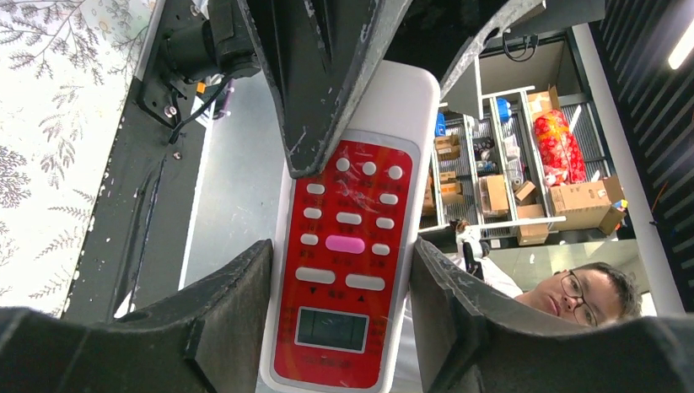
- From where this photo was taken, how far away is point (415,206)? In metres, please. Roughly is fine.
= 0.13
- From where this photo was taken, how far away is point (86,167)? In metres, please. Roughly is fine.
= 0.34
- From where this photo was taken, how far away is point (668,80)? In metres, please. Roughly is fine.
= 2.88
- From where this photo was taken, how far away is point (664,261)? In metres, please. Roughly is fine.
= 3.15
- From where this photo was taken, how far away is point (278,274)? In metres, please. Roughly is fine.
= 0.13
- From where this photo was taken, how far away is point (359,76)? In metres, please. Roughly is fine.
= 0.11
